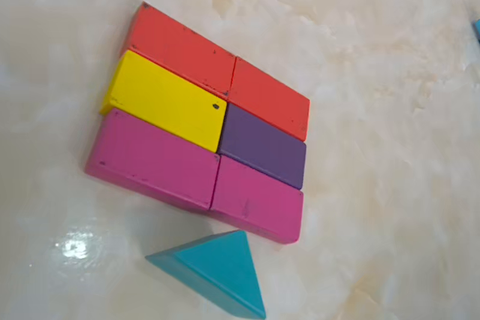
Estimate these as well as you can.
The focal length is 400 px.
**Question:** Set the gripper width for the yellow brick located at column 149, row 91: how wide is it?
Options: 0.028 meters | 0.007 meters | 0.017 meters | 0.011 meters
**Answer:** 0.028 meters

**Question:** what depth is the yellow brick located at column 149, row 91 at
Options: 0.134 meters | 0.091 meters | 0.062 meters | 0.199 meters
**Answer:** 0.199 meters

**Question:** The yellow brick located at column 149, row 91: how long?
Options: 0.111 meters | 0.060 meters
**Answer:** 0.060 meters

